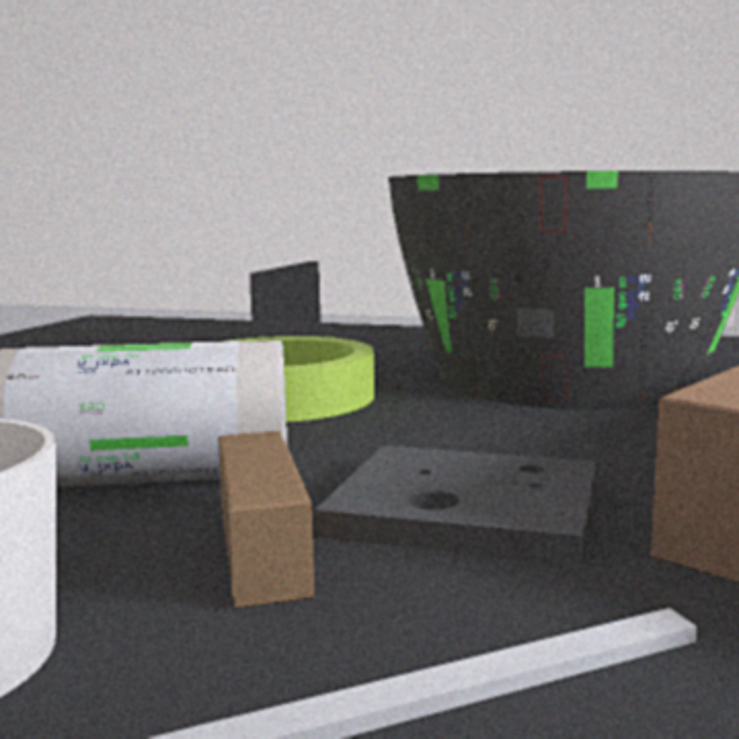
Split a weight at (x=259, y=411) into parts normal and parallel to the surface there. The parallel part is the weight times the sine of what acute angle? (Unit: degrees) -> ~78°.
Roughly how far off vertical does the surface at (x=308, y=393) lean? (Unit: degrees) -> ~0°.
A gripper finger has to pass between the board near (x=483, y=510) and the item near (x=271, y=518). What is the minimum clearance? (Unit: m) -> ~0.006 m.
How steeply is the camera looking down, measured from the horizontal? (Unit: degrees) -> ~12°.
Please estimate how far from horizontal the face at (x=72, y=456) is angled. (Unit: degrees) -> ~71°.
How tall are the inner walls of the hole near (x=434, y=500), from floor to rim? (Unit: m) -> ~0.006 m.
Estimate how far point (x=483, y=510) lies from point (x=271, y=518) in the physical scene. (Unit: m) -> ~0.070 m.
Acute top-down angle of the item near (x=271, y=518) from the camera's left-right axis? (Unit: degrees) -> ~78°.
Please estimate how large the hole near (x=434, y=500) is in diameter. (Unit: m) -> ~0.016 m.
